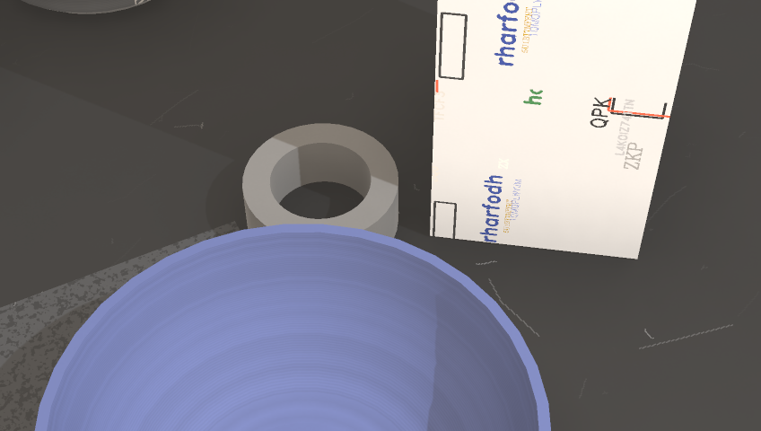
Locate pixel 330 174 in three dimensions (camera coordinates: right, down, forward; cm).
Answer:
(-1.7, -1.4, 44.4)

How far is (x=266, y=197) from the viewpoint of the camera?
0.418 metres

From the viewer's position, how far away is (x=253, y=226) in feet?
1.378

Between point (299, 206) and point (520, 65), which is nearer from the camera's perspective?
point (520, 65)

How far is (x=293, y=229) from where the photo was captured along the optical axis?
37.5 centimetres

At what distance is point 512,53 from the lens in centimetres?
36.5

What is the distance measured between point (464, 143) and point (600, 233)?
0.185 ft

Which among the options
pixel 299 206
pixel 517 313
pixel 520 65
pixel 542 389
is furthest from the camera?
pixel 299 206

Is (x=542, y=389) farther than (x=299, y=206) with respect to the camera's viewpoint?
No

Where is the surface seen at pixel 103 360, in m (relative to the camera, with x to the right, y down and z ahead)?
(-0.075, 0.039, 0.360)

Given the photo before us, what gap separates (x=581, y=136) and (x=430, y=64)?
11.0cm

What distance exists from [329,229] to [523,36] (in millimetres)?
76

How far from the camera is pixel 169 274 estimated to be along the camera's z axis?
36.8cm

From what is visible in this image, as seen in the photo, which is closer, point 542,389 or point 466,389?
point 542,389

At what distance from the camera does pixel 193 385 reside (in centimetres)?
38.0

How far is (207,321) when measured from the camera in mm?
381

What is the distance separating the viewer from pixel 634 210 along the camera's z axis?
0.407m

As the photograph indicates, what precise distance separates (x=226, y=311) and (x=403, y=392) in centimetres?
5.6

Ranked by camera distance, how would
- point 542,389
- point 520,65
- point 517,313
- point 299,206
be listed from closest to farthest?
point 542,389
point 520,65
point 517,313
point 299,206

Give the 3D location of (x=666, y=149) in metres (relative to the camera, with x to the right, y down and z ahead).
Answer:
(0.097, -0.022, 0.455)

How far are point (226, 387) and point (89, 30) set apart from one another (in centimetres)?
17.4

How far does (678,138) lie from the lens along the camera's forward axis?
1.504ft

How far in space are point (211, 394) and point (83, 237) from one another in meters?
0.082
